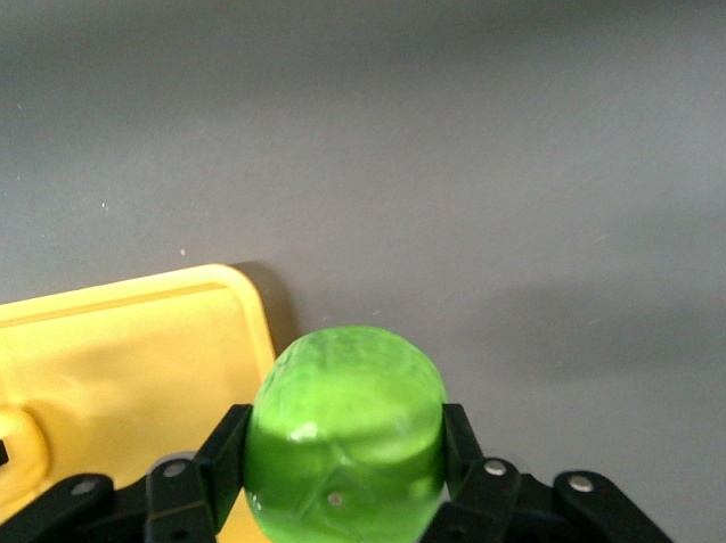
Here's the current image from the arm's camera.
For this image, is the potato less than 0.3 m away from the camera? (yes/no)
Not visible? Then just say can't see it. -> can't see it
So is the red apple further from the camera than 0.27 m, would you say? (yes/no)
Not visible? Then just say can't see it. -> can't see it
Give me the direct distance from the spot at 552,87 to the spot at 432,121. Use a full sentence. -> Measured point to point, the spot at 552,87 and the spot at 432,121 are 0.084 m apart.
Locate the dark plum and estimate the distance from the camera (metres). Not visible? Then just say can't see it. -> can't see it
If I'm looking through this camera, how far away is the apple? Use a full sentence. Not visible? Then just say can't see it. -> Seen from the camera, the apple lies at a depth of 0.123 m.
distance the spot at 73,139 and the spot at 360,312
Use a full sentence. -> Between the spot at 73,139 and the spot at 360,312, the distance is 0.280 m.
